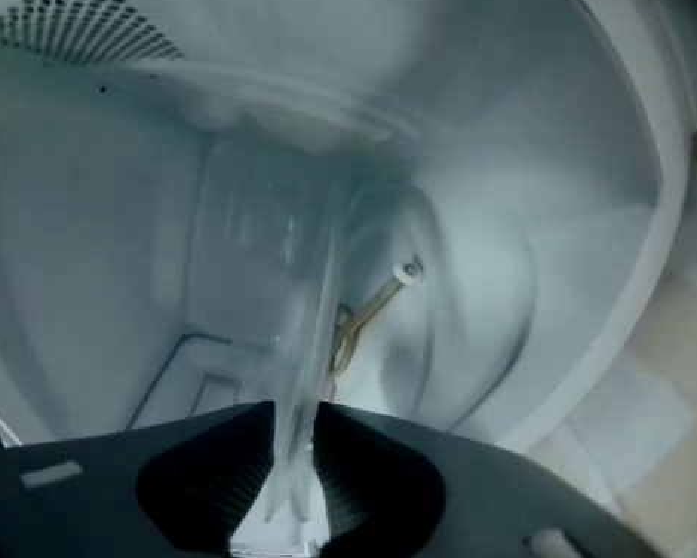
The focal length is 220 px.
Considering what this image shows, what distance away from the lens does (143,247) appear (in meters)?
0.160

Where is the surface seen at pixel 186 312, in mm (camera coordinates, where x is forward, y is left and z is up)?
(268, 233, -46)

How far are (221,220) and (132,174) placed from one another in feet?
0.403

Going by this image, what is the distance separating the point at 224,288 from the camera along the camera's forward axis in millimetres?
278

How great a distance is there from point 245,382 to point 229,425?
0.260 meters

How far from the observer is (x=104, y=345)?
0.386ft

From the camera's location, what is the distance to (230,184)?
23.0cm

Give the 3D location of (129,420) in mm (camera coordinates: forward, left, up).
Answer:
(134, 218, -145)

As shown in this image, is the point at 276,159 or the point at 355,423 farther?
the point at 276,159

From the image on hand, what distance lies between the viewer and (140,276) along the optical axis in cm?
16.5

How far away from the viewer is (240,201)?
24.0 centimetres

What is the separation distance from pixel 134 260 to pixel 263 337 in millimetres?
215

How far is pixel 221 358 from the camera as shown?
0.285m

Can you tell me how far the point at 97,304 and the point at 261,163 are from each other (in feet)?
0.717

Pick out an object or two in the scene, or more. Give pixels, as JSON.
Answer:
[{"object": "glass turntable plate", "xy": [267, 258]}, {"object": "roller ring", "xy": [375, 297]}]

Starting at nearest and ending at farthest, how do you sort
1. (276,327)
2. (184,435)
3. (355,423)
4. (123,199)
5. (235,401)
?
(184,435)
(355,423)
(123,199)
(235,401)
(276,327)

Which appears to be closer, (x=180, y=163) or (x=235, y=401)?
(x=180, y=163)

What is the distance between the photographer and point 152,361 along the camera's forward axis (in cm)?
19.2
